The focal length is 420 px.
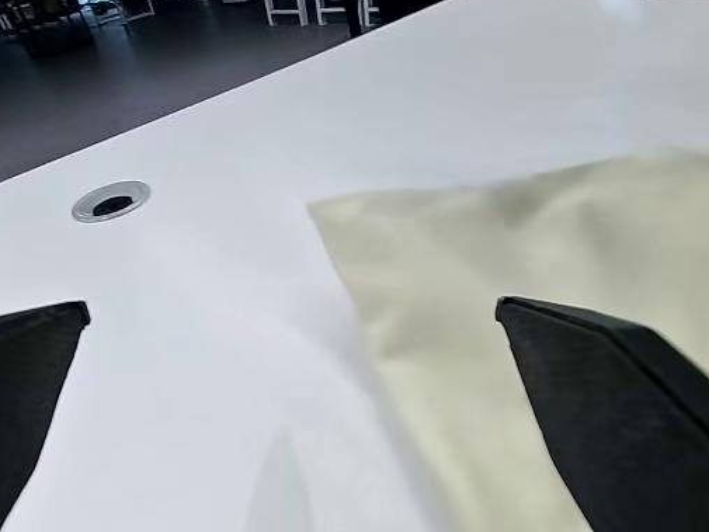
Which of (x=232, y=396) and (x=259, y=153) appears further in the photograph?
(x=259, y=153)

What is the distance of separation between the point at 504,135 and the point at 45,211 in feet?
1.188

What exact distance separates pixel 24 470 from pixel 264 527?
0.300ft

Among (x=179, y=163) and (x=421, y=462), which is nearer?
(x=421, y=462)

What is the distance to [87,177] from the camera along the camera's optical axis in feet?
1.189

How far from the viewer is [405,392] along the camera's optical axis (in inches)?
6.87

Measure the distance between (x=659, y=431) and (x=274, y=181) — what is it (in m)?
0.303

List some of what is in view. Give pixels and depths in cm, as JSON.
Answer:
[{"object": "shirt", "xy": [514, 250], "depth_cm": 23.6}]

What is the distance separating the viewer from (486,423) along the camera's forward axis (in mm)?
160

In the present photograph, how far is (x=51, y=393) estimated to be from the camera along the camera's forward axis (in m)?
0.080

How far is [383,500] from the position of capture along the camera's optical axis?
143mm

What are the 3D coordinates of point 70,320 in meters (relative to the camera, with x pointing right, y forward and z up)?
(-0.062, 0.088, -0.012)

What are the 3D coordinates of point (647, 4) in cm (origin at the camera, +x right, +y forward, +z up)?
(36.7, 58.9, 32.6)

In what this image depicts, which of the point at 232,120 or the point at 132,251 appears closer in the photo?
the point at 132,251

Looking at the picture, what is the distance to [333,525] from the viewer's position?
138 mm

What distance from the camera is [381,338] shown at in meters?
0.197

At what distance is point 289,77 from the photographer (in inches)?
20.61
